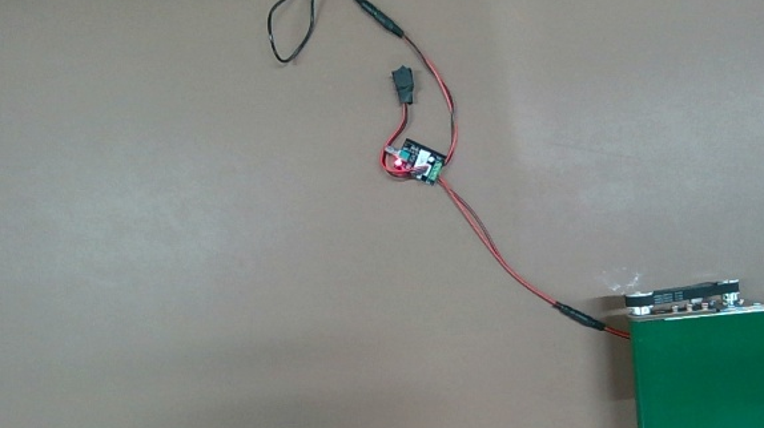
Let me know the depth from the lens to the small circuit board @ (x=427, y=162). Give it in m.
0.560
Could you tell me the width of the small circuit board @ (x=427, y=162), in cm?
3.4
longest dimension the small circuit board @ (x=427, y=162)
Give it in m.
0.049
